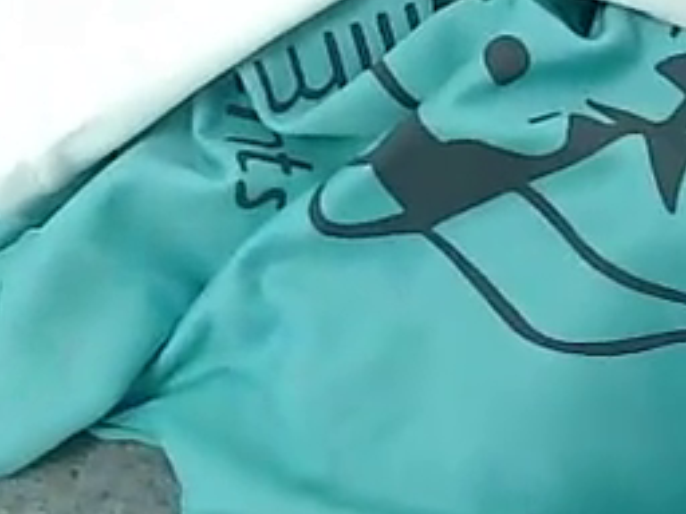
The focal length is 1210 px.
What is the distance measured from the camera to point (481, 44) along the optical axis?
0.239 m

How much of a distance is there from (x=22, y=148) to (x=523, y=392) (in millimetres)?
114

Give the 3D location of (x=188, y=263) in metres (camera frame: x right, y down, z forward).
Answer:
(-0.033, 0.001, 0.259)

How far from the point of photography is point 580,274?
9.36 inches

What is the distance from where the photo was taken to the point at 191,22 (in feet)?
0.833

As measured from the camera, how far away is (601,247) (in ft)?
0.772

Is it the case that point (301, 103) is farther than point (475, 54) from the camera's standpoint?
Yes

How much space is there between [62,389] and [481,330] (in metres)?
0.089

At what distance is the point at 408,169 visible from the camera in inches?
9.49

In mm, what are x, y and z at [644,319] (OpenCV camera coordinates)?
(58, 12, 237)

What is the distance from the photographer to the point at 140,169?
25.4 centimetres

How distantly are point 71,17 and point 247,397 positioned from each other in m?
0.089

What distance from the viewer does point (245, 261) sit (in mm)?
258

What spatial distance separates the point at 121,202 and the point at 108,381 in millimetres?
38

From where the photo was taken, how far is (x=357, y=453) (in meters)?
0.250

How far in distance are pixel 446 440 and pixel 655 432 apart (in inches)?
1.62

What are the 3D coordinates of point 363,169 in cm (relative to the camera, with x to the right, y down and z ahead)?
(0.4, -1.7, 24.2)

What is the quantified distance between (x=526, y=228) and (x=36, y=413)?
0.110 meters

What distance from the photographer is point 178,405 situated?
0.839ft
